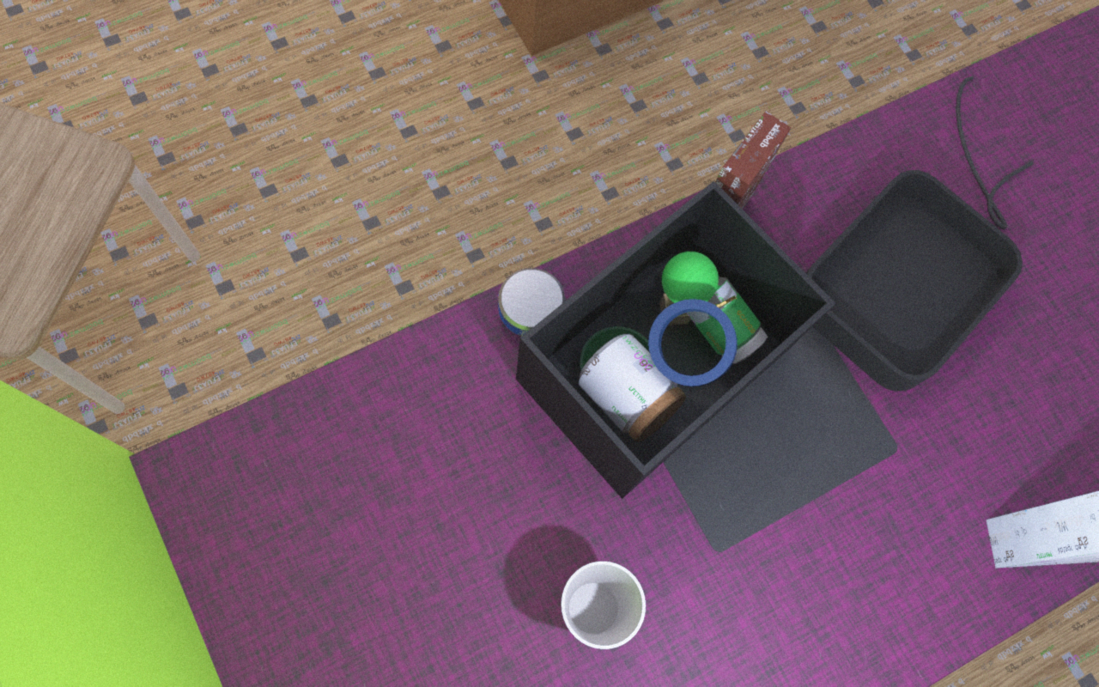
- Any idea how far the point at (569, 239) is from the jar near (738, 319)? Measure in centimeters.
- 113.8 centimeters
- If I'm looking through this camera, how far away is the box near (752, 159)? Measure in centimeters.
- 111.0 centimeters
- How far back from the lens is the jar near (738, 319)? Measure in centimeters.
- 116.0 centimeters
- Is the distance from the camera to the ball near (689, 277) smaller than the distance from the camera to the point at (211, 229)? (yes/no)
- yes
